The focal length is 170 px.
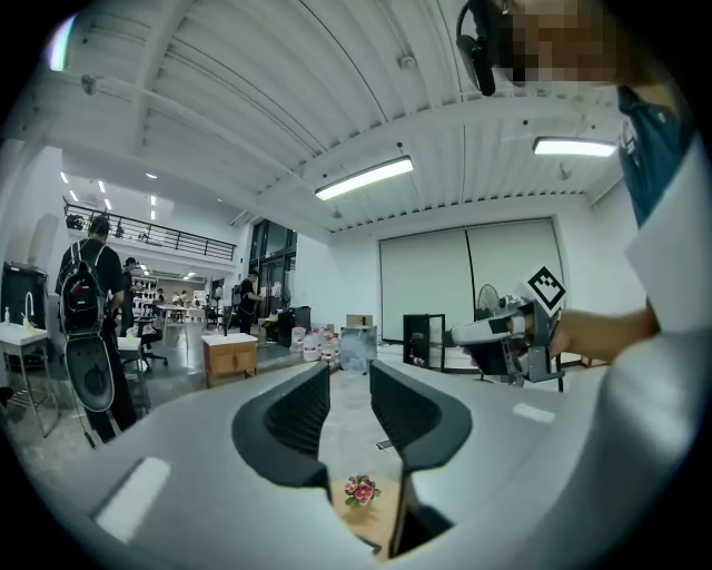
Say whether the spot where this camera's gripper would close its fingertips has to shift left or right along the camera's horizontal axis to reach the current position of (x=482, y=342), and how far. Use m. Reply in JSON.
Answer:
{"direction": "right", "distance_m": 0.159}

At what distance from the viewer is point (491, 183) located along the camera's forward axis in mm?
1818

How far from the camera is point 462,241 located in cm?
271.9

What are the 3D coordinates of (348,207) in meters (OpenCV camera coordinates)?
(-0.054, -1.316, 2.751)

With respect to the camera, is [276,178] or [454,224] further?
[454,224]

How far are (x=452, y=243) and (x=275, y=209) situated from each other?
3172 millimetres

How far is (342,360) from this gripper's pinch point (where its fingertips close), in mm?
3074

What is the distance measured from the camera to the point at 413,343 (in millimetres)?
2446

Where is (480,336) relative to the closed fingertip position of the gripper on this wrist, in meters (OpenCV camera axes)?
(0.155, 0.015, 0.068)

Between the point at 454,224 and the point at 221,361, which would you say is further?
the point at 454,224

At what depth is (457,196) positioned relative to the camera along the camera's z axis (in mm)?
2266

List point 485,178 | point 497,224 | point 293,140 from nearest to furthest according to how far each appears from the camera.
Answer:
point 293,140 < point 485,178 < point 497,224

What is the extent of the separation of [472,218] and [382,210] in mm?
1635

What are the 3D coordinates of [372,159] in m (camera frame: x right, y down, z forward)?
(0.235, -1.441, 1.681)

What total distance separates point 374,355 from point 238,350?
2218 mm

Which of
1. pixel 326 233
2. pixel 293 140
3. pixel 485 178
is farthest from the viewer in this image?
pixel 326 233

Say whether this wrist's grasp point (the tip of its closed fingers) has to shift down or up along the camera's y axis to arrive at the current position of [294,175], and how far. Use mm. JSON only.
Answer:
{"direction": "up", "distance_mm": 1265}

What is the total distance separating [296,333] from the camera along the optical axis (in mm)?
3045

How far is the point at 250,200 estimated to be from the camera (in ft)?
6.895

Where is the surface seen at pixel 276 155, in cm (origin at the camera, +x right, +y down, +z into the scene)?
(-85.1, -144.9, 152.3)

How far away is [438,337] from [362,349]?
1.261 metres

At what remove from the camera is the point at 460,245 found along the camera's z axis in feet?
8.977

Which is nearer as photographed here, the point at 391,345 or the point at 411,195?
the point at 411,195

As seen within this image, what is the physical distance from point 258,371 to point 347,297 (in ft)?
7.136

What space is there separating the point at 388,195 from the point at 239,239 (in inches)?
213.18

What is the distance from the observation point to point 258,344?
3.194 meters

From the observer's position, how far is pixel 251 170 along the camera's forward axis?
5.600 ft
